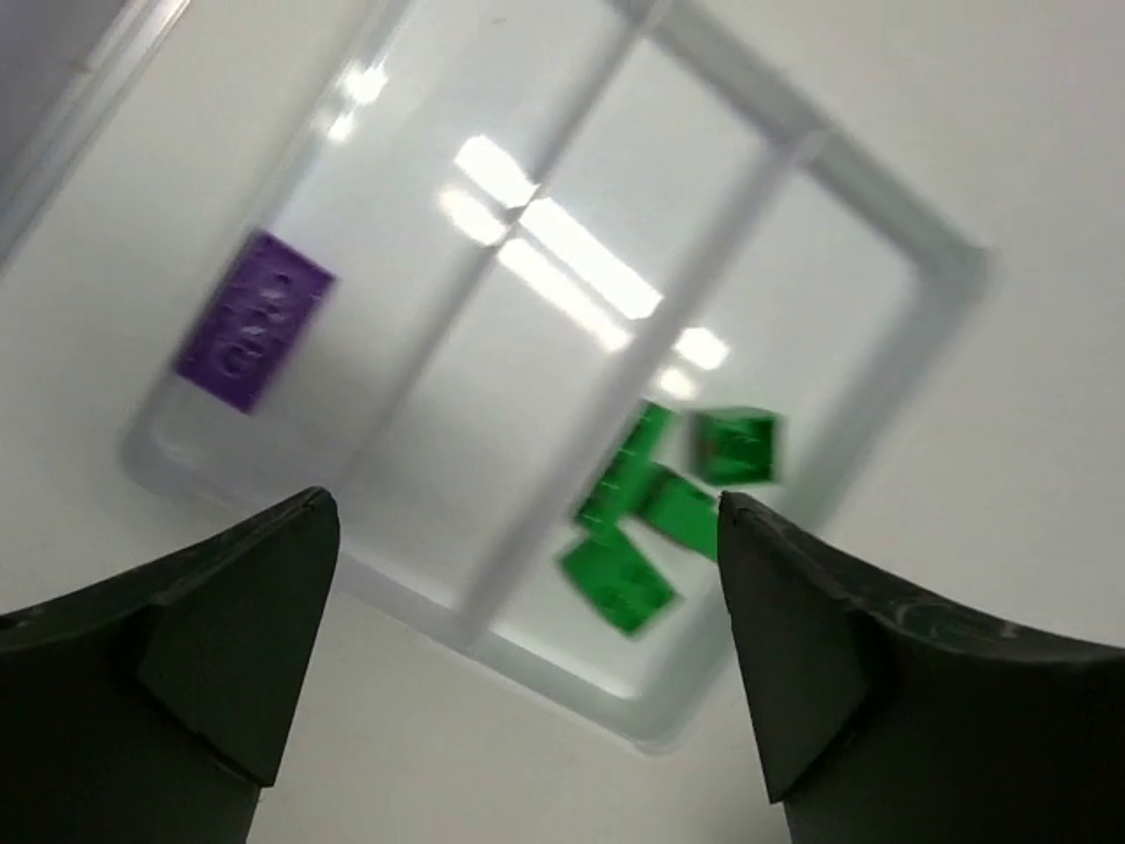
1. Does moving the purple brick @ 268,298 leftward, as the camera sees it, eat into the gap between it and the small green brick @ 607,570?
no
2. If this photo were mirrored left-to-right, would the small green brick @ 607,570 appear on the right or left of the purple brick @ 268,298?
left
